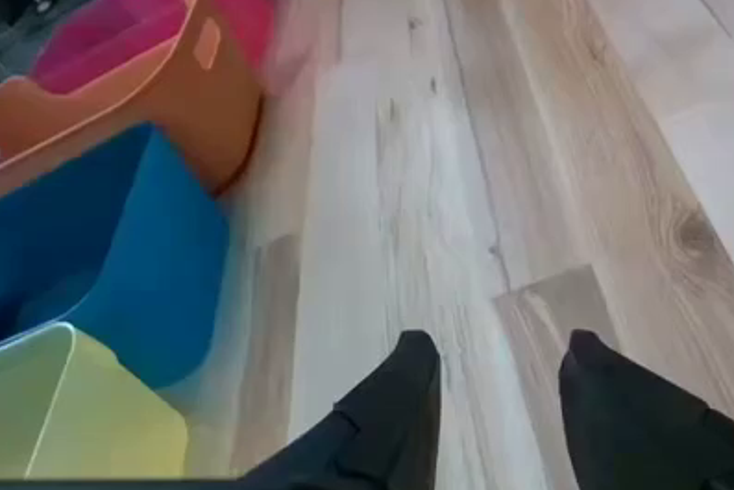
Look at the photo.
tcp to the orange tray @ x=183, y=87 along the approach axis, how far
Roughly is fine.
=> 24 centimetres.
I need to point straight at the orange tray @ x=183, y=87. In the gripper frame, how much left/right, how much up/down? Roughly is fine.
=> 15 centimetres to the left, 3 centimetres up.
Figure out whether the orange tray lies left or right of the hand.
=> Left.
